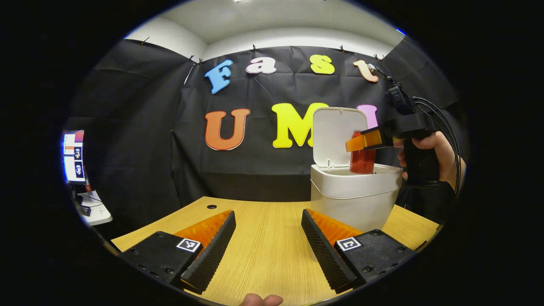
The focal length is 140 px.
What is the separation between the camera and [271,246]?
0.333 metres

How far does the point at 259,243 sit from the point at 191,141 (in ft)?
2.587

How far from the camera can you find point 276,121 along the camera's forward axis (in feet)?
2.617

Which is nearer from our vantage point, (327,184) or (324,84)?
(327,184)

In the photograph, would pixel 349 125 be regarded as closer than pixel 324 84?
Yes

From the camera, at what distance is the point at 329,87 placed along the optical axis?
31.23 inches

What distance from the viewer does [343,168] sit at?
37.3 cm

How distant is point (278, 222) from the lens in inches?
19.19

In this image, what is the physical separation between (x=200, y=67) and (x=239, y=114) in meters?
0.759

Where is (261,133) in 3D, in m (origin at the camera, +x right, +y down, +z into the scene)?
(-0.053, -0.156, 0.799)

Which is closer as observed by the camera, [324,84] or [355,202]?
[355,202]

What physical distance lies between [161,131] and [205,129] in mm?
333

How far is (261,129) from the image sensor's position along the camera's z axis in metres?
0.801

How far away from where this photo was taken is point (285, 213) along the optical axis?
572 mm

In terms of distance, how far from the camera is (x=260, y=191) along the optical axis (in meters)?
0.757

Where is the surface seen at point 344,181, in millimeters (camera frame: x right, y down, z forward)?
(123, 48, 196)

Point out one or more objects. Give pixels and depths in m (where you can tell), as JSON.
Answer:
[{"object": "monitor", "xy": [72, 156]}, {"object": "wooden desktop", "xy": [263, 250], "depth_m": 0.308}, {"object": "open white bin", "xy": [355, 196], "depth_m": 0.193}]

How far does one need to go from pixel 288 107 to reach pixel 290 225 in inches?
28.76
